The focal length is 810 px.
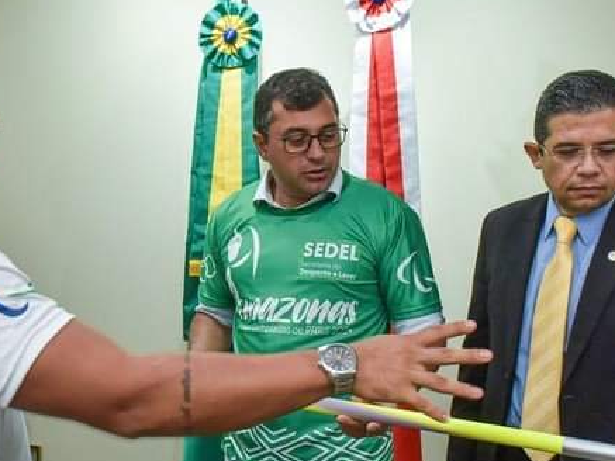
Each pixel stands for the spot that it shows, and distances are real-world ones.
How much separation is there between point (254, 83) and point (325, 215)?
3.22 ft

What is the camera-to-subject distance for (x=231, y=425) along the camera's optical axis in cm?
87

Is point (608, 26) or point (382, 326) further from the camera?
point (608, 26)

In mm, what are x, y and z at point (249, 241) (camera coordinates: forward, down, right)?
(1709, 23, -123)

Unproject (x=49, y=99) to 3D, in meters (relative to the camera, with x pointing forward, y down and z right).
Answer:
(2.88, -0.47, -0.92)

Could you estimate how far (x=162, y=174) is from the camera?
278 cm

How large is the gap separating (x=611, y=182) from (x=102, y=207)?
1888 millimetres

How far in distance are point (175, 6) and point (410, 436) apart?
1597mm

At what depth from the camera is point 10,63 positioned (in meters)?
2.92

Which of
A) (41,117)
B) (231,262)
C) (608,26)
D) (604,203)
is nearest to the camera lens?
(604,203)

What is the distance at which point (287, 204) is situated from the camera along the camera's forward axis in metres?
1.73

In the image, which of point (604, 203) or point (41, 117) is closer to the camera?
point (604, 203)

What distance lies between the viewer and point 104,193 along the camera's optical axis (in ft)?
9.33

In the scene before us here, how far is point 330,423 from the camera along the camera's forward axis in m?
1.57

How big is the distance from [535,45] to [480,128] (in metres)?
0.28

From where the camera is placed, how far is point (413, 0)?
7.71ft

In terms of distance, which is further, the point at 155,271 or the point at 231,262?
the point at 155,271

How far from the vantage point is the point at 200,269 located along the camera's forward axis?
2479mm

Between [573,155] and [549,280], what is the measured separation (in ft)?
0.73

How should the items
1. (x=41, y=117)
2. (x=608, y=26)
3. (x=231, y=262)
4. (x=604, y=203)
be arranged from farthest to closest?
(x=41, y=117), (x=608, y=26), (x=231, y=262), (x=604, y=203)

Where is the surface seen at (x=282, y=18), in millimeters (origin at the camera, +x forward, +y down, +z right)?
(2648, -673, -84)

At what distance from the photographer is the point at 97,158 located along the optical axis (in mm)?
2845

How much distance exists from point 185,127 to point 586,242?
161 cm
